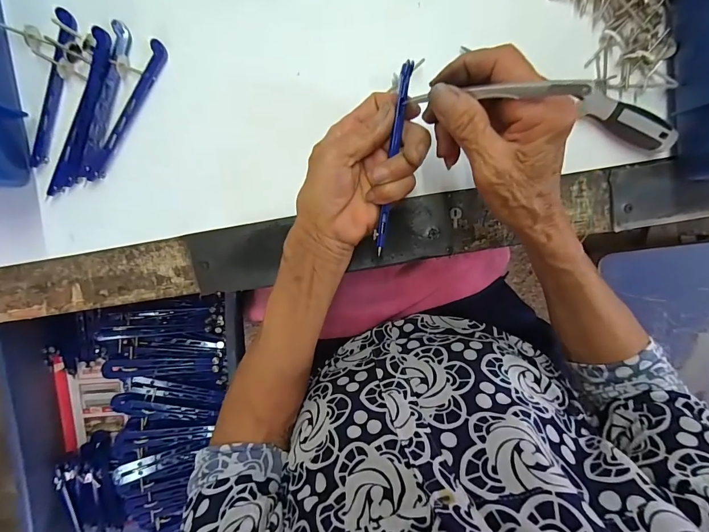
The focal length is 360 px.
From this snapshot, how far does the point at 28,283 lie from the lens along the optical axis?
0.303m

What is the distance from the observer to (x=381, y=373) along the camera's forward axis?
0.294 metres

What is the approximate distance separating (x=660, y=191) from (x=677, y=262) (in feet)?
2.638

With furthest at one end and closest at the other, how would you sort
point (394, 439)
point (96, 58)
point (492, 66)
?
point (96, 58) → point (394, 439) → point (492, 66)

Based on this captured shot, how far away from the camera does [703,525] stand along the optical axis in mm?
180

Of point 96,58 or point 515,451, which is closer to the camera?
point 515,451

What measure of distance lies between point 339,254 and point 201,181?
0.140 m

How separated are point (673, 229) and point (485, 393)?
106.5cm

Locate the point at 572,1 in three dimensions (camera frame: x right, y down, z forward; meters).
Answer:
(0.176, -0.212, 0.290)

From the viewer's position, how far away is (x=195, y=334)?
436 mm

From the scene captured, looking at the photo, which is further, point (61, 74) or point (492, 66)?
point (61, 74)

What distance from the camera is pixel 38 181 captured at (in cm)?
29.2

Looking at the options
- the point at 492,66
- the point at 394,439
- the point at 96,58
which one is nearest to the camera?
the point at 492,66

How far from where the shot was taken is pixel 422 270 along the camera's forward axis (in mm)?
373

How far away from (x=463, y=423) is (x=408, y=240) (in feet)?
0.465

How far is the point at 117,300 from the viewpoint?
0.307 metres

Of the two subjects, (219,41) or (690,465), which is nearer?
(690,465)

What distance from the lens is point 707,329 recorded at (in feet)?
2.990

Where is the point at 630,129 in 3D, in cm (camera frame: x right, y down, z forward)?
(21.8, -10.8, 28.5)

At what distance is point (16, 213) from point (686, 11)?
21.70 inches

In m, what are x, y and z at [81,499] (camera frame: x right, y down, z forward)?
(-0.376, 0.322, 0.498)

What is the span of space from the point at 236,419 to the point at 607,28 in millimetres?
423

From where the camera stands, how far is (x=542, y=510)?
0.555 ft
